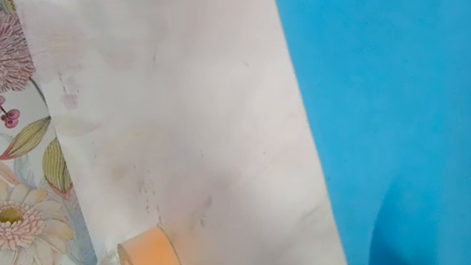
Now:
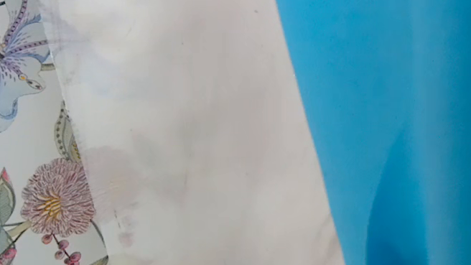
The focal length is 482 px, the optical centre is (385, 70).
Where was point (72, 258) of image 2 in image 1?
[10, 115]
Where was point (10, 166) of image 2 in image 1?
out of view
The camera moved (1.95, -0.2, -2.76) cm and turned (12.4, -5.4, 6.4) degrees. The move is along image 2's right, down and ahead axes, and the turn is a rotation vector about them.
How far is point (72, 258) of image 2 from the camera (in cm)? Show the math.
Match in image 1: (10, 115)
Lens distortion: small, but non-square pixels can throw off triangulation
Depth by eye ≈ 59.2 cm
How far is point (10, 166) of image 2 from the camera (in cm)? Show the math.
Match in image 1: out of view, so can't triangulate
Depth by eye ≈ 57.2 cm
